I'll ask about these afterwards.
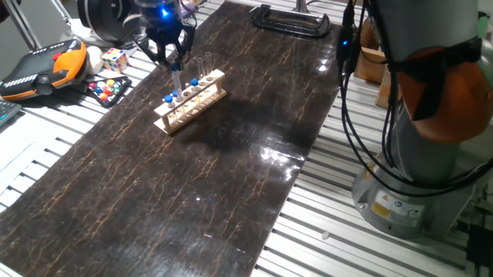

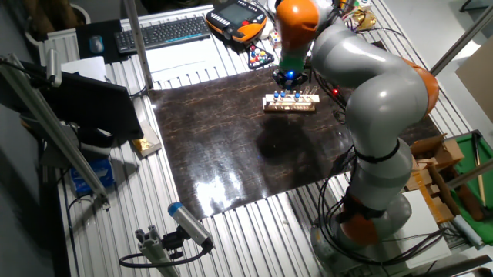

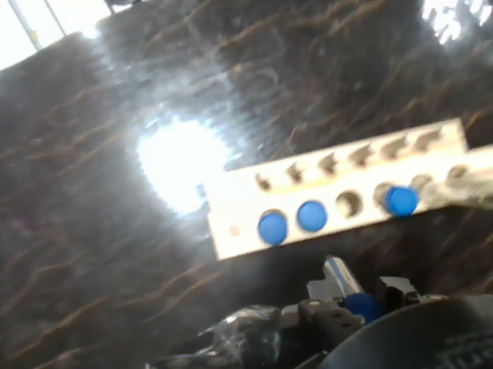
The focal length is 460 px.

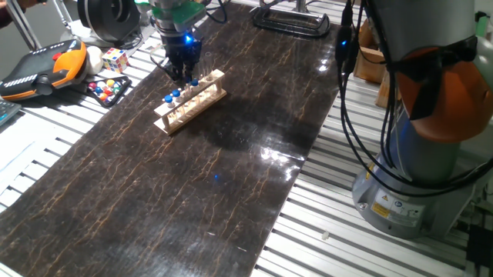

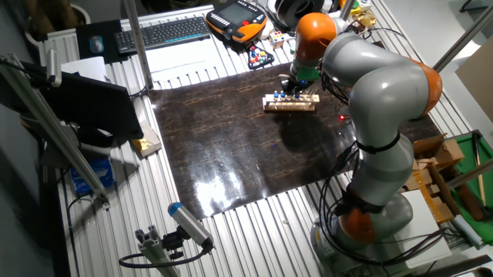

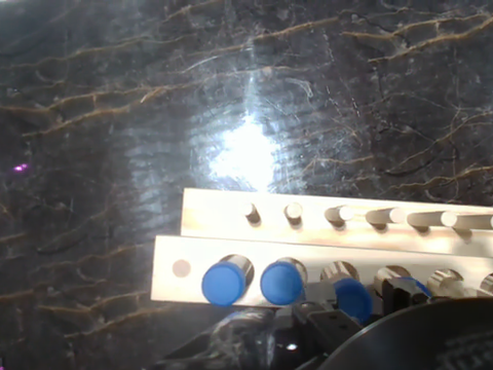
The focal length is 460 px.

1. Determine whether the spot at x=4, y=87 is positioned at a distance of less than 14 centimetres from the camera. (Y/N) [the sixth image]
N
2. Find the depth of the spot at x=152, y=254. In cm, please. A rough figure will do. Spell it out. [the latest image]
thirty-four centimetres
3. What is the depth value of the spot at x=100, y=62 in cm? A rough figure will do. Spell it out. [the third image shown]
forty-two centimetres
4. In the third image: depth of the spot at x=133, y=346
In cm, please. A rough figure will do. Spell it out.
forty-one centimetres
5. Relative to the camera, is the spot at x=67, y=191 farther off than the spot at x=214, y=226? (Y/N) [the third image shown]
Y
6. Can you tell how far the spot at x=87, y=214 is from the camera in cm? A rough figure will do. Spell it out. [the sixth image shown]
thirty-four centimetres
